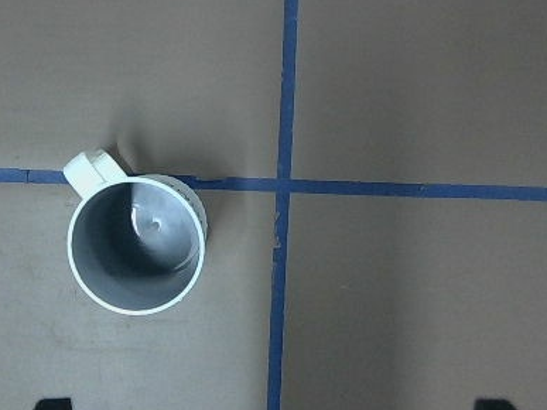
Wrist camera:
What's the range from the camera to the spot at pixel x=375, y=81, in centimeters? It's about 48.0 centimeters away.
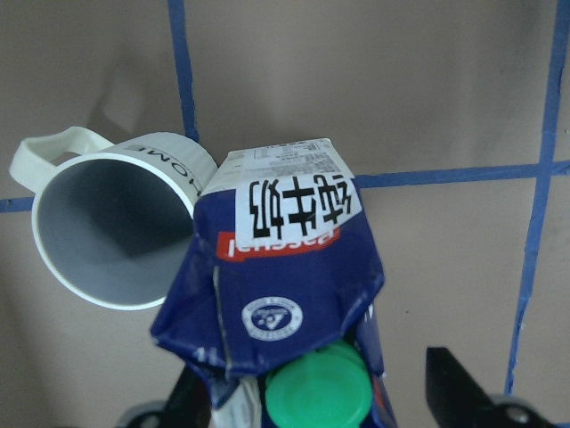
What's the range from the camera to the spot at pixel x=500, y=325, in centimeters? It's about 33.3 centimeters away.
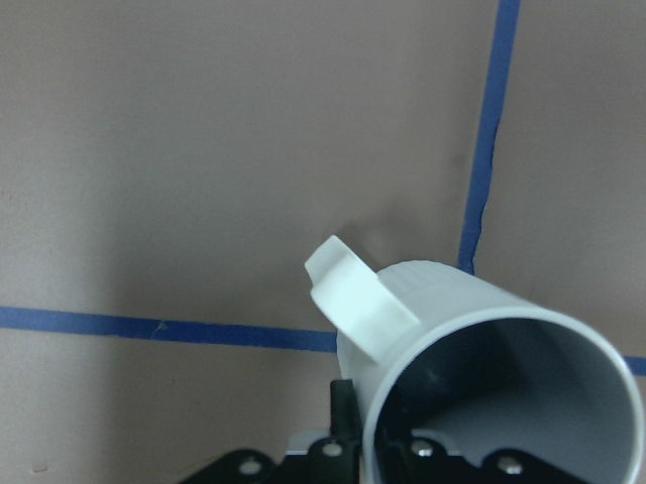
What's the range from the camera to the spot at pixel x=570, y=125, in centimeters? It's about 22.0 centimeters away.
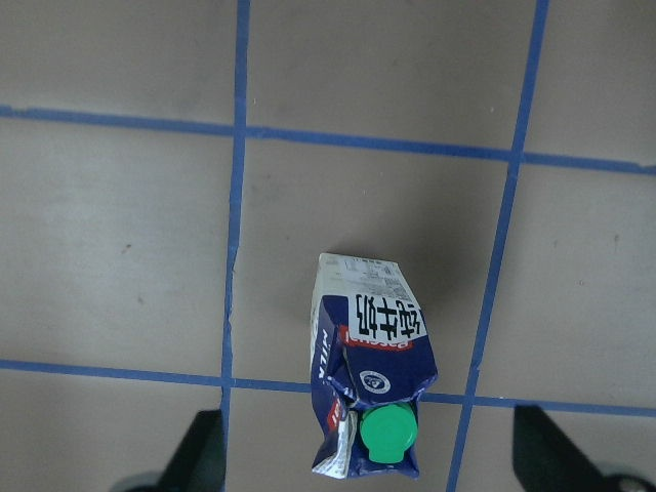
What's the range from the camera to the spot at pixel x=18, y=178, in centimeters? It's about 40.9 centimeters away.
